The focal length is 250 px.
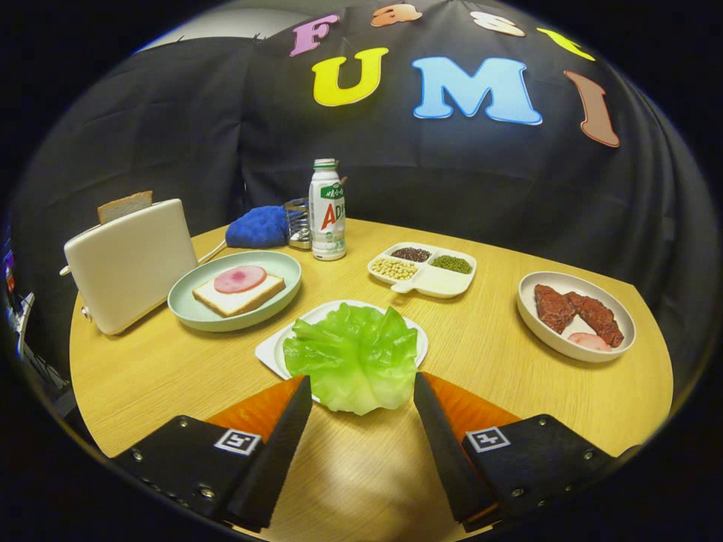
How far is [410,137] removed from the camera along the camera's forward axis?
57.6 cm

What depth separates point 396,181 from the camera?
671mm

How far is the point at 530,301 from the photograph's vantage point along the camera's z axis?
0.28m

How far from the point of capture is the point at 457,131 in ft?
1.64

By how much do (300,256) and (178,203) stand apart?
26.4 centimetres

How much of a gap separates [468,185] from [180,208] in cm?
64.9

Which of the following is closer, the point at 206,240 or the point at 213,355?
the point at 213,355

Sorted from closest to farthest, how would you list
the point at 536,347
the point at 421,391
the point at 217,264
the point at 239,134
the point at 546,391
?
1. the point at 421,391
2. the point at 546,391
3. the point at 536,347
4. the point at 217,264
5. the point at 239,134

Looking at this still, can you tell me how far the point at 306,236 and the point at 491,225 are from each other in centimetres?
47.9

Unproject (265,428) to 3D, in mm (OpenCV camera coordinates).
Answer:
(-39, 72, 74)

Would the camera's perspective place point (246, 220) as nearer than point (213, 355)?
No

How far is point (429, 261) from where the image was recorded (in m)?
0.38

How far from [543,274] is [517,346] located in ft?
0.58

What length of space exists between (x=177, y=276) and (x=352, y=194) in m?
0.60

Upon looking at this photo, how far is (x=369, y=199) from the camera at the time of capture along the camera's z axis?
0.75 meters

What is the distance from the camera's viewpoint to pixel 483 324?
0.852 feet

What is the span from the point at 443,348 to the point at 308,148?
2.721ft

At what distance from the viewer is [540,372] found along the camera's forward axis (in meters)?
0.18

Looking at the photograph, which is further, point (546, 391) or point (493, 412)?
point (546, 391)

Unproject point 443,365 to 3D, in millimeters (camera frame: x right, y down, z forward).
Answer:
(78, 104, 212)

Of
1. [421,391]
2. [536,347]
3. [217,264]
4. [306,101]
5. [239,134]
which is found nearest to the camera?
[421,391]

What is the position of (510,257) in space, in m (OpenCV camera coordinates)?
(0.315, -0.037, 0.454)

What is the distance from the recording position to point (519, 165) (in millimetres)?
466
